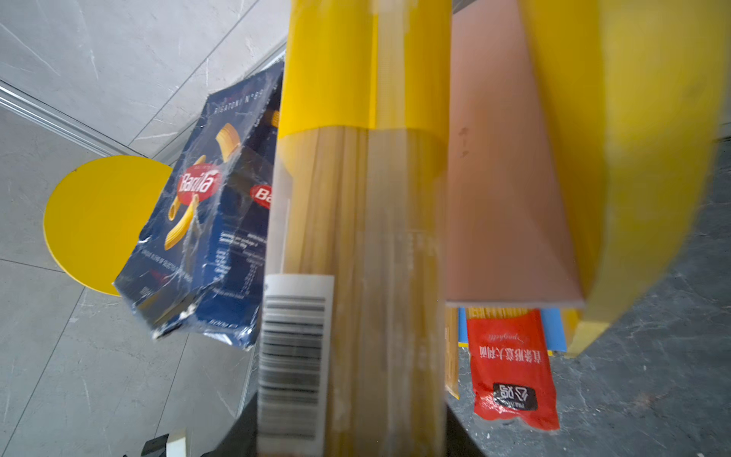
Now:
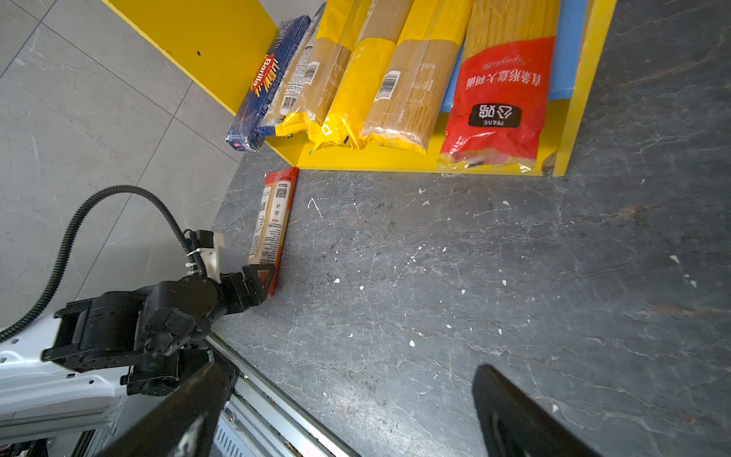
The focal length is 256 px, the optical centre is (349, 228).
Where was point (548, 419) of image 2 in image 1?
on the gripper
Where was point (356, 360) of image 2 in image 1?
out of view
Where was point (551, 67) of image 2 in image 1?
[544, 336]
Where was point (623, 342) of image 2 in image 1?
out of view
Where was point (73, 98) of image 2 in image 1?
[116, 328]
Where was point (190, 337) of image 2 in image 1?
out of view
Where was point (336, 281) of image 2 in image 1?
out of view
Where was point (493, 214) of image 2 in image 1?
hidden
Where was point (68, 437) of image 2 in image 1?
out of view
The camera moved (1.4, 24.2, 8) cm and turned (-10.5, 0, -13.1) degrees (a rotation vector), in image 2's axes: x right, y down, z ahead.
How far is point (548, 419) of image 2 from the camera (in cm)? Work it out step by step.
Match in image 1: it moves with the camera, so can't triangulate
Depth by eye: about 7.1 cm
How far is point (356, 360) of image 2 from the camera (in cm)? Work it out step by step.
Match in image 1: out of view, so can't triangulate
Depth by eye: about 38.9 cm
